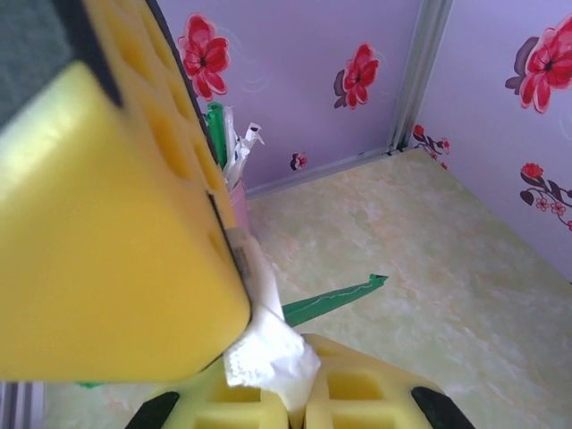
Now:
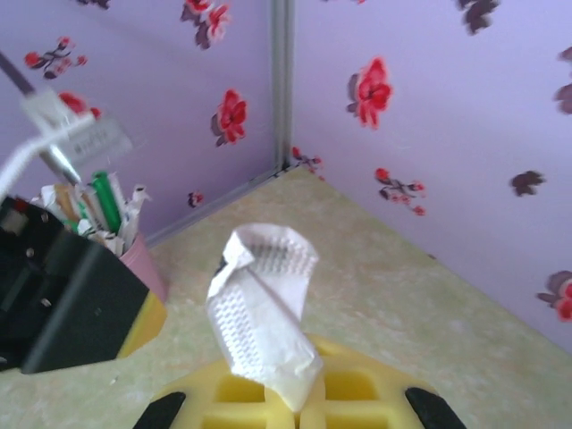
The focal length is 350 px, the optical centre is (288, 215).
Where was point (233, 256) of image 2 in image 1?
moved
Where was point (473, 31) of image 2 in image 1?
out of view
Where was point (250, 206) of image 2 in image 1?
[357, 179]
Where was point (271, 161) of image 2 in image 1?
[388, 136]
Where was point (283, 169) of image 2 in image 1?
[399, 148]
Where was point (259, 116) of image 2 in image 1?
[388, 82]
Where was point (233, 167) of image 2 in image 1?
[345, 135]
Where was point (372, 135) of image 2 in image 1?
[534, 119]
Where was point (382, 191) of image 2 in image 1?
[525, 193]
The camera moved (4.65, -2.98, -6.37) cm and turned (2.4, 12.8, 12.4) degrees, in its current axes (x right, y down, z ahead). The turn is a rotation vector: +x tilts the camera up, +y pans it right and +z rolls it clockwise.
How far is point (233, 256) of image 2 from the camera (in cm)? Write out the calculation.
Same point in image 1: it moved, so can't triangulate
Depth ≈ 6.4 cm
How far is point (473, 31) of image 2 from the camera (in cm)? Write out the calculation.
Same point in image 1: out of view, so can't triangulate
Depth ≈ 41.4 cm
